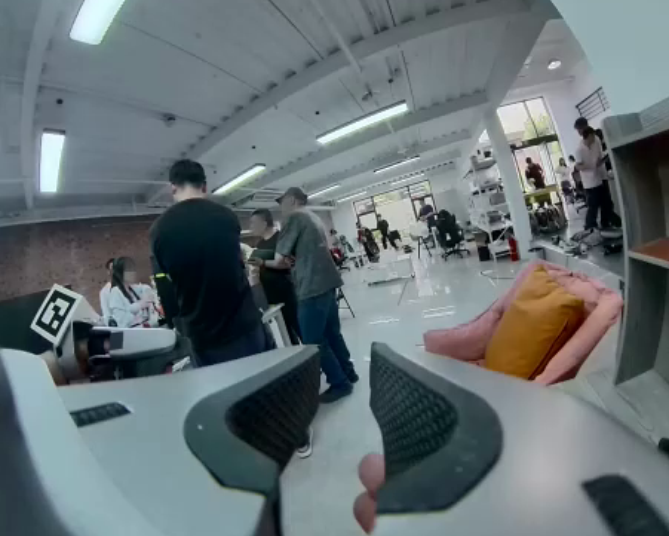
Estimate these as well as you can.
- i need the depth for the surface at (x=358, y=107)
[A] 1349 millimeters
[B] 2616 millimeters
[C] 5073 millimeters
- B
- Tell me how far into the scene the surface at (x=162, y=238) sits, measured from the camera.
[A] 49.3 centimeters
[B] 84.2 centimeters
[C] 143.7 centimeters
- B
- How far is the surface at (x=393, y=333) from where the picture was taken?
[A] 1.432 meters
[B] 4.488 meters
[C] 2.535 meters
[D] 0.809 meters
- C
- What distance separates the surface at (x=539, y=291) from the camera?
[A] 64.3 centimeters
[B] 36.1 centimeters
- A
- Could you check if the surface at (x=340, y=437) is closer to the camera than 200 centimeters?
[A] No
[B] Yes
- B
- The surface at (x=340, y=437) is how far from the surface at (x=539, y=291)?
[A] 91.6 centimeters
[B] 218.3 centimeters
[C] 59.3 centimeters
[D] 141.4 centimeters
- D
